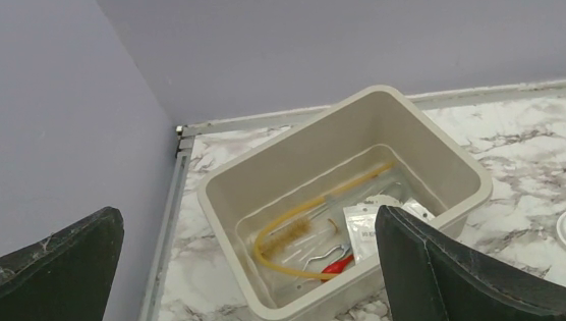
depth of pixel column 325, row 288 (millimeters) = 433
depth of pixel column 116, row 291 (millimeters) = 603
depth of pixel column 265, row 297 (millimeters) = 540
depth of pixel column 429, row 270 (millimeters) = 103
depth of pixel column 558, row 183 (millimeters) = 607
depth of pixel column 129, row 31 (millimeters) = 681
